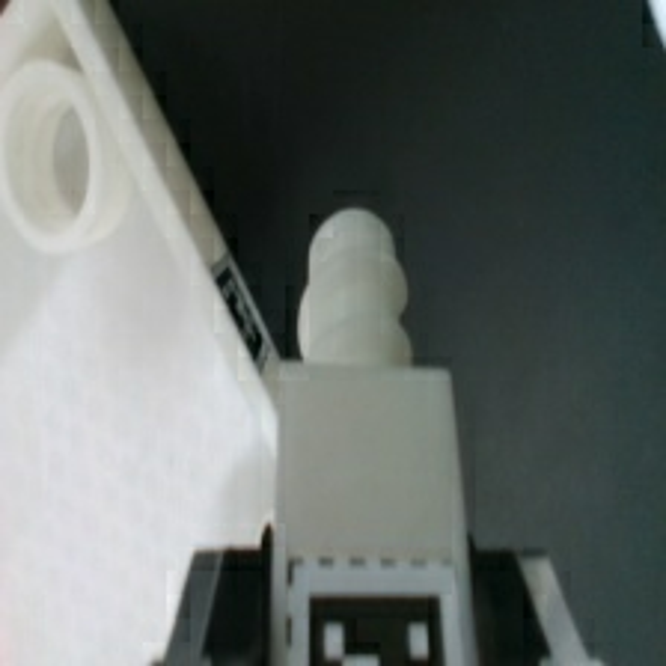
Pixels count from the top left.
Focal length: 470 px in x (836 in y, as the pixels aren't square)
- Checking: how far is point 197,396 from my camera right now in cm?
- 18.1 cm.
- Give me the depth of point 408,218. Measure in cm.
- 17.7 cm.
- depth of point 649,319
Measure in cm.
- 18.4 cm.
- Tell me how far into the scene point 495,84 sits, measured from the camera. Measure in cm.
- 17.3 cm.
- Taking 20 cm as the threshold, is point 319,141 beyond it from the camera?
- No.
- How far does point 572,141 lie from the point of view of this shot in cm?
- 17.6 cm.
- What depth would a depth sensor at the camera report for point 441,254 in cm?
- 17.9 cm.
